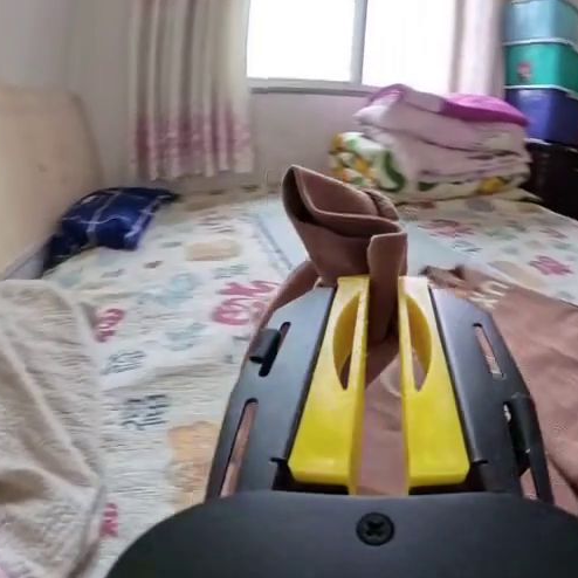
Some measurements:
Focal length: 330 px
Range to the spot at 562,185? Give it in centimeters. 194.8 cm
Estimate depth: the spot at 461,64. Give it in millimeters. 2318 mm
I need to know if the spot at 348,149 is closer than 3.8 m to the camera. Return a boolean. True
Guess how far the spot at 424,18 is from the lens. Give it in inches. 85.9 in
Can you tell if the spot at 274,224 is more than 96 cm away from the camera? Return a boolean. True
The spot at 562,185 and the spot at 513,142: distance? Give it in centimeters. 89.0 cm
